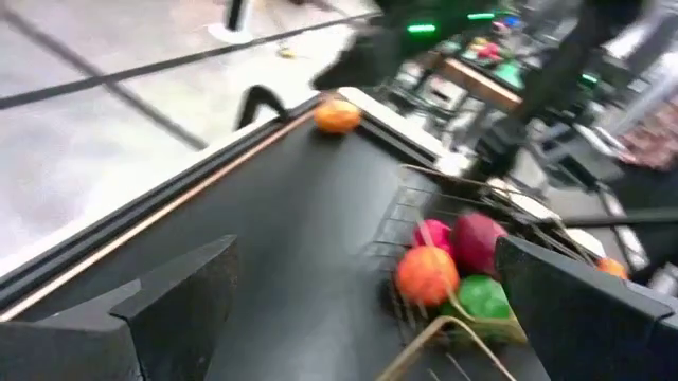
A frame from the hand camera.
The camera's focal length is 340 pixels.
The point at column 554, row 236 appears at a camera distance of 72.9 centimetres.
The real-world distance between the point at column 131, row 151 and the point at column 554, row 236 is approximately 168.6 centimetres.
The distance from the camera to the point at column 591, row 18 is 49.9 centimetres.
Of the point at column 123, row 249 and the point at column 317, row 254, the one with the larger depth is the point at column 317, row 254.
Looking at the point at column 206, row 92 and the point at column 131, row 151, what sits nearer the lens is the point at column 131, row 151.
From the viewpoint of this photo, the point at column 146, row 23 is 246.2 centimetres away.
The straight-line distance between the point at column 317, row 254 and the point at column 146, row 23 is 276.6 centimetres.
